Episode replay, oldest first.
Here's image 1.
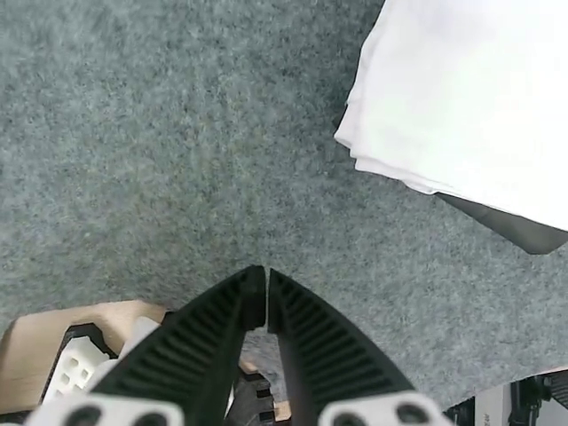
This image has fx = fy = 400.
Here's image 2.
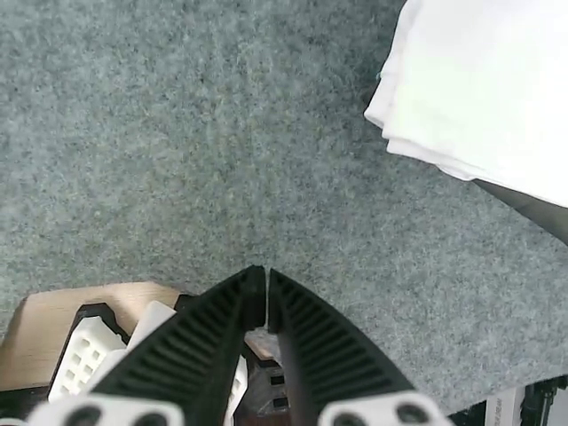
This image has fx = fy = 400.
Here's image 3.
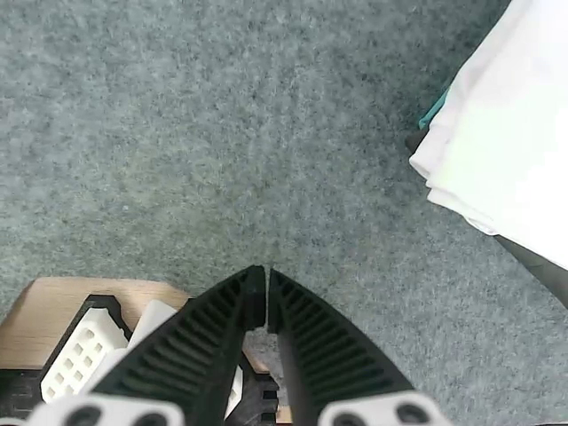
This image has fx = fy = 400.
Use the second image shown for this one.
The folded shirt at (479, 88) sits 0.154 metres from the camera.
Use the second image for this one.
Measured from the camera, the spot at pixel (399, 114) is 0.155 metres away.
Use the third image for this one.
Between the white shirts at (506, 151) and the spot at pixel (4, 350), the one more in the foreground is the white shirts at (506, 151).
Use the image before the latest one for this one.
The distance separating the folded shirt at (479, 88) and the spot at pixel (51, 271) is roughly 0.225 metres.
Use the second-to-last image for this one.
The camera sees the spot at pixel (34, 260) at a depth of 0.214 metres.
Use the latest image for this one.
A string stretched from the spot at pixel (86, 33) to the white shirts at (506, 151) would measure 0.192 metres.
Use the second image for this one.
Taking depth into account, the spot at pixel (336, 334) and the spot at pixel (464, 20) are 0.124 metres apart.
